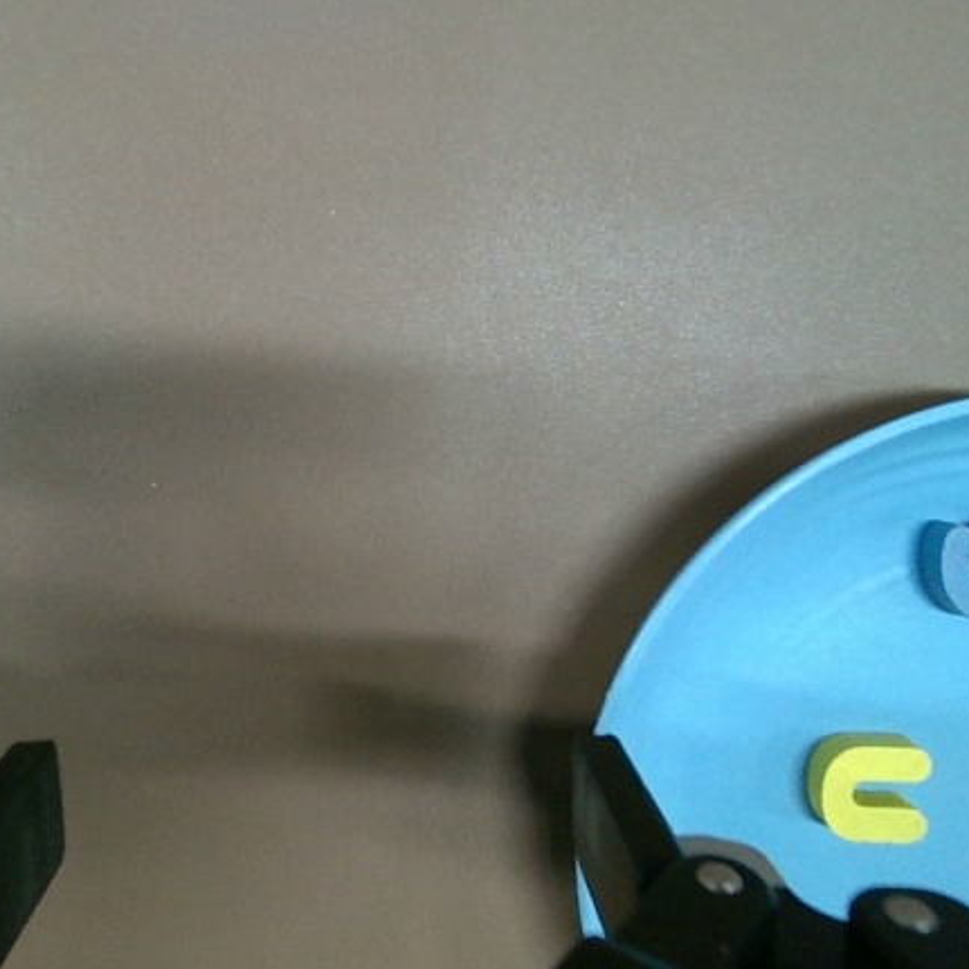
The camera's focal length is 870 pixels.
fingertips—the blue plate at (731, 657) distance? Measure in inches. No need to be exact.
4
